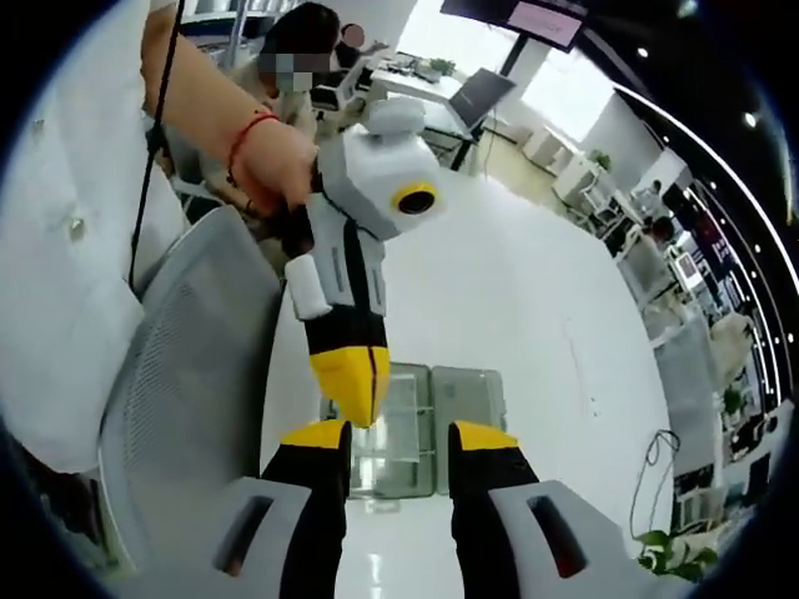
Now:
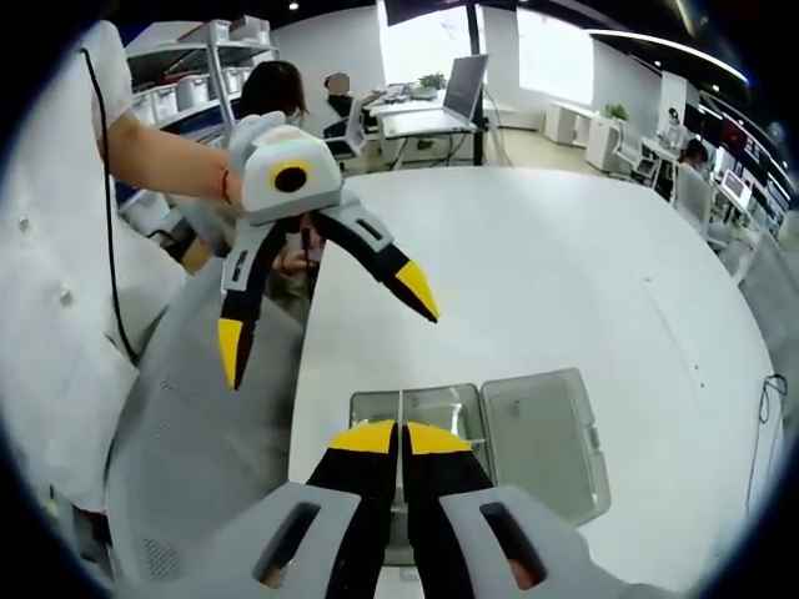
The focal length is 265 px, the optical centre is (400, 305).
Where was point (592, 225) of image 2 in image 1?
[539, 260]
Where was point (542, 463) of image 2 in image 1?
hidden
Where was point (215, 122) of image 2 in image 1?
[221, 33]
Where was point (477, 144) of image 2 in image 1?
[463, 147]
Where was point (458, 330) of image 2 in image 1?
[415, 318]
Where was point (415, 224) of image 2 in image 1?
hidden
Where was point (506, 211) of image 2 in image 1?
[472, 225]
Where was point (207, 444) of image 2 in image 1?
[193, 389]
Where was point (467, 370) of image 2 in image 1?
[417, 352]
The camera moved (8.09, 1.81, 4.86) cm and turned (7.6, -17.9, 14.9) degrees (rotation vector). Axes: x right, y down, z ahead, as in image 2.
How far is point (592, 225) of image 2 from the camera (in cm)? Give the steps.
Match in image 1: (539, 260)
Lens distortion: too large to triangulate
Depth: about 44.5 cm
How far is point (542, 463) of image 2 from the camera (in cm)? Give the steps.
Match in image 1: hidden, so can't triangulate
Depth: about 18.2 cm
